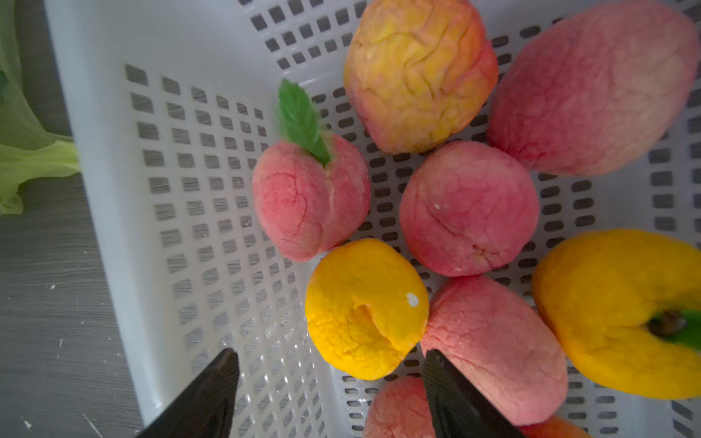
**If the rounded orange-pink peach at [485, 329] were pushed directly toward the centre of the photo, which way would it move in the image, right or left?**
Left

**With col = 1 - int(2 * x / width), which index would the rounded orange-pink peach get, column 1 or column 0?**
Column 0

